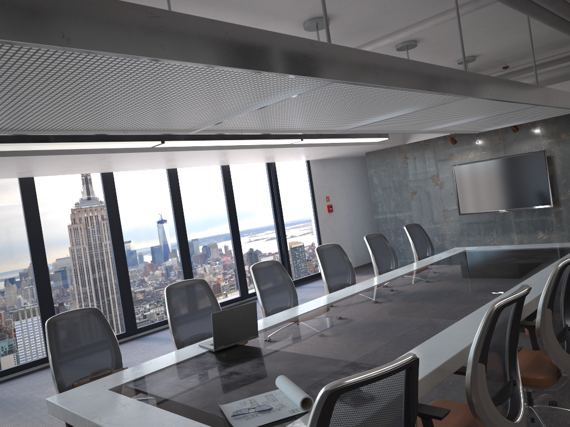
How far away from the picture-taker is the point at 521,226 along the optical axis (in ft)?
28.2

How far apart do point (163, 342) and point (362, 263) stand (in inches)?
231

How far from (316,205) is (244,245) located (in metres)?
2.17

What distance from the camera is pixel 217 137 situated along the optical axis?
523 centimetres

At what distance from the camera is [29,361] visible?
651 centimetres

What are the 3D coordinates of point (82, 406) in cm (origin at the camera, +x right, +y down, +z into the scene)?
(-113, 108, 275)

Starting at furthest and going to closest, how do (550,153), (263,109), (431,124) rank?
(550,153), (431,124), (263,109)

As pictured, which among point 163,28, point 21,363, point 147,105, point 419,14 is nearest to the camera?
point 163,28

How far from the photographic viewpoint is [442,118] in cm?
493

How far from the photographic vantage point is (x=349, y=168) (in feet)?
38.3

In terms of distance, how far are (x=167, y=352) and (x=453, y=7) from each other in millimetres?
5191

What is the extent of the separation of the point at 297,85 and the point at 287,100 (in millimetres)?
348

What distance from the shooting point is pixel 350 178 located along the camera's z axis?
38.3 feet

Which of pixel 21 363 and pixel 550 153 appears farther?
pixel 550 153

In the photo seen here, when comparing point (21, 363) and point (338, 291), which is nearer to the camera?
point (338, 291)

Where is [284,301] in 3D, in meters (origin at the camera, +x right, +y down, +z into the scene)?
(-0.01, 0.86, 4.82)

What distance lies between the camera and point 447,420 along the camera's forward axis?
2.60 m

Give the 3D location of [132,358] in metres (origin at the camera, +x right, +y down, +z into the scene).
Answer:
(-1.98, 1.89, 6.43)

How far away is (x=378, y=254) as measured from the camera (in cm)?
606

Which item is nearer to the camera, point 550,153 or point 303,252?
point 550,153

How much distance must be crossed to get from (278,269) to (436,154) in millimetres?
5748

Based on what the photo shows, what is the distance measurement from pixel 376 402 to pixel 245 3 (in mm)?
3338

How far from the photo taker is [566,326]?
305cm
